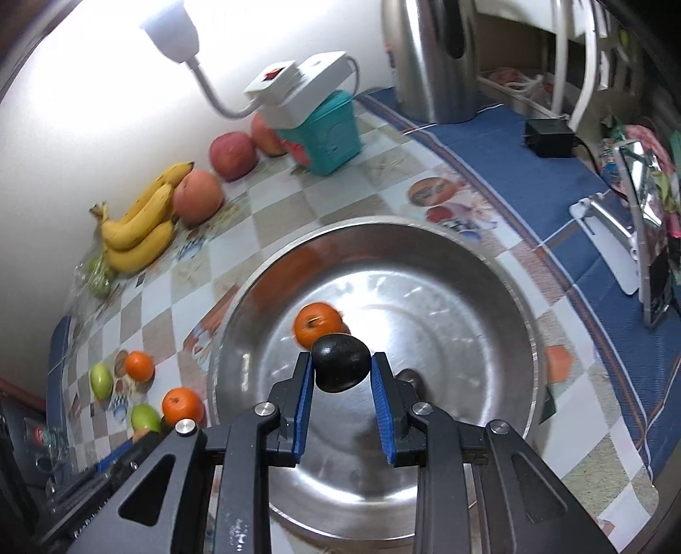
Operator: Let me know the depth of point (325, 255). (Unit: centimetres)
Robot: 21.3 centimetres
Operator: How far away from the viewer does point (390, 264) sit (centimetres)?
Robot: 20.7 centimetres
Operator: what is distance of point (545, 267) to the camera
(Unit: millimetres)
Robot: 171 millimetres
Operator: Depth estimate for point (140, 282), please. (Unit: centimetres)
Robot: 31.2 centimetres
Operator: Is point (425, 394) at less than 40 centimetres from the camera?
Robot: yes
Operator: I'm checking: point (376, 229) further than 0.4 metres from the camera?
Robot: no
